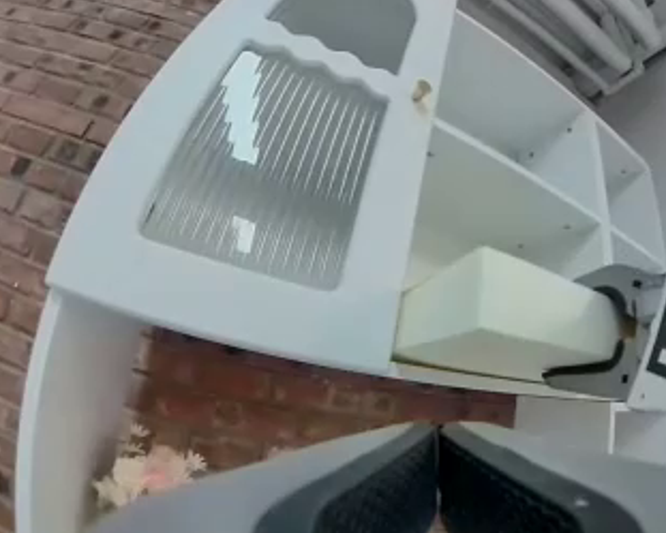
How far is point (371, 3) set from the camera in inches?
16.57

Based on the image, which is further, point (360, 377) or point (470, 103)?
point (470, 103)

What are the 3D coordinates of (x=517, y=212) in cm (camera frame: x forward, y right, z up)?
(52.1, 33.2, 10.3)

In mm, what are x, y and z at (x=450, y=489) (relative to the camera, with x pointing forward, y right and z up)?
(90, 35, -76)

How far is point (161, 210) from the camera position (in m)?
0.288

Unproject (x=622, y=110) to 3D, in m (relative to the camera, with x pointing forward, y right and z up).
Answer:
(1.063, 1.347, 0.808)

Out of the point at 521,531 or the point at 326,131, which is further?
the point at 326,131

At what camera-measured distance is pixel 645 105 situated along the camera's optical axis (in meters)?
0.929

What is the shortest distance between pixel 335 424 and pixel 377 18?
676 mm

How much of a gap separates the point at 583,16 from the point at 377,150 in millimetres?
1249

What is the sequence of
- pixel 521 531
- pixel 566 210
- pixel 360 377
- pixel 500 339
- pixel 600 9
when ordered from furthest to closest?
pixel 600 9, pixel 360 377, pixel 566 210, pixel 500 339, pixel 521 531

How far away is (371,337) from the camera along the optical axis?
29.0 centimetres

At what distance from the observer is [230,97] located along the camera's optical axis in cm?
32.9

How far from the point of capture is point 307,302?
0.944ft

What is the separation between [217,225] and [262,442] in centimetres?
41.4

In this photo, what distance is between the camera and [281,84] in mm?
346

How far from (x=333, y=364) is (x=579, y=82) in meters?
1.857

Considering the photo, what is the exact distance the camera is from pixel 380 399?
1.957 feet

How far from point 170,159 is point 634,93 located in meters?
1.870

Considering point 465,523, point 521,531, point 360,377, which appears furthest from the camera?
point 360,377

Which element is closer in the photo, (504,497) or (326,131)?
(504,497)

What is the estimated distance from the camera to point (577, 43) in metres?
0.927

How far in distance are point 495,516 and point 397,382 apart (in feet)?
1.883
